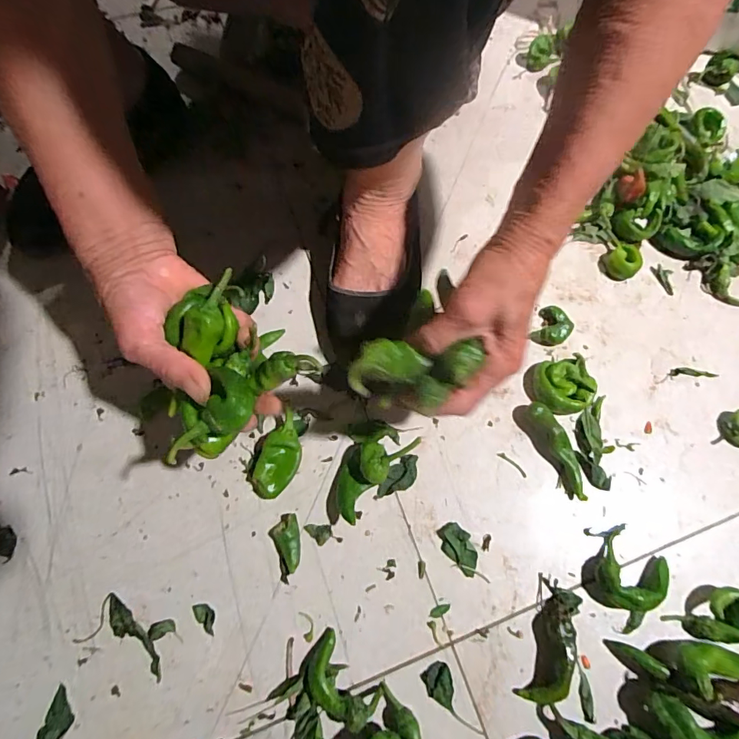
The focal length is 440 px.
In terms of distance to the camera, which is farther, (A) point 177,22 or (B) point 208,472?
(A) point 177,22

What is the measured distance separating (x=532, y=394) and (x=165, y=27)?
2.160 ft

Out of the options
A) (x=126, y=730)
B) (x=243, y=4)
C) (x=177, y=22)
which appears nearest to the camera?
(x=126, y=730)

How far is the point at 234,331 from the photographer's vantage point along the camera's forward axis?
1.025ft

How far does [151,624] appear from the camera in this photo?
1.152ft

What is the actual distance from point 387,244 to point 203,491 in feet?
0.91

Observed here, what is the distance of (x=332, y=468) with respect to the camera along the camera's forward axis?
1.300 feet

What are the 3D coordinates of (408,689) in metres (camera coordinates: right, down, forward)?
(0.030, 0.246, 0.342)

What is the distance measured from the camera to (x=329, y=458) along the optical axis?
15.71 inches

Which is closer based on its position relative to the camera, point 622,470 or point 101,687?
point 101,687

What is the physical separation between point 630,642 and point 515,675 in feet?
0.33

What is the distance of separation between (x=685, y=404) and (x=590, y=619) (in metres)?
0.22

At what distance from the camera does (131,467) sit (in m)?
0.39

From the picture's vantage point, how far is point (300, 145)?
0.51 metres

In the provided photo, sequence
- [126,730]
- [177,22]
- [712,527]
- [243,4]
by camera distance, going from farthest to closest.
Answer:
1. [177,22]
2. [243,4]
3. [712,527]
4. [126,730]

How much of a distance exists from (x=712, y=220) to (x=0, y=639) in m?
0.77

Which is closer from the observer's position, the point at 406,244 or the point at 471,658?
the point at 471,658

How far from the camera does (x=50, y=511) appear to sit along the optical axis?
377 millimetres

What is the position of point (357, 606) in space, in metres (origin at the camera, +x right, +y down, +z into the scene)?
(-0.010, 0.192, 0.360)

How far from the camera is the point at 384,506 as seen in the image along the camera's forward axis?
38.7cm

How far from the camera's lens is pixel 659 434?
0.42 metres

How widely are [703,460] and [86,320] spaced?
59.9 centimetres

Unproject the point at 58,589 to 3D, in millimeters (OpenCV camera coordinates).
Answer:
(-252, 178, 359)
